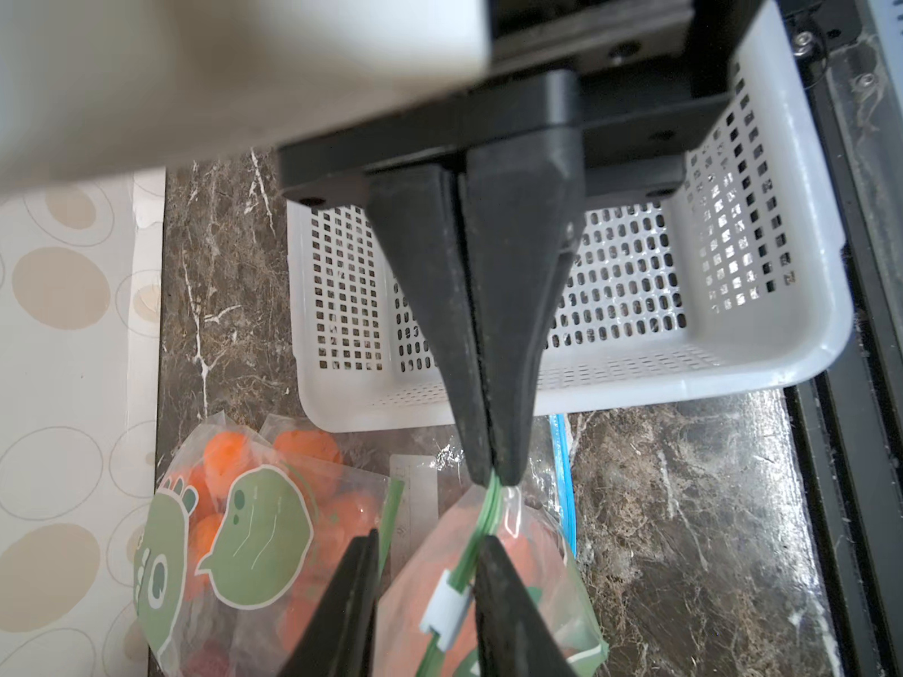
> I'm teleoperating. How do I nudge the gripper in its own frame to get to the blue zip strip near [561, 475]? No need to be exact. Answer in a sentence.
Shift 118 mm to the right, 158 mm down and 177 mm forward.
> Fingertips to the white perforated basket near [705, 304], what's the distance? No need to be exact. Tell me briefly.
294 mm, roughly.
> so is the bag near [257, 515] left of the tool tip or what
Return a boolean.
True
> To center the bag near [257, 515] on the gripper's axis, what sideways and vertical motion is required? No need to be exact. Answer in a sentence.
The alignment correction needed for the bag near [257, 515] in the end effector's frame is 151 mm to the left and 202 mm down.
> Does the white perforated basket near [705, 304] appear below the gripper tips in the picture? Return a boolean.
False.
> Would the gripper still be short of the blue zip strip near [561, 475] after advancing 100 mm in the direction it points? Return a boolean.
True
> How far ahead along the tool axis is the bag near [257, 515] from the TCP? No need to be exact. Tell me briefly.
Approx. 176 mm.
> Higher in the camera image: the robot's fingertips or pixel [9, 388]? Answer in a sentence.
In the camera image, pixel [9, 388] appears higher than the robot's fingertips.
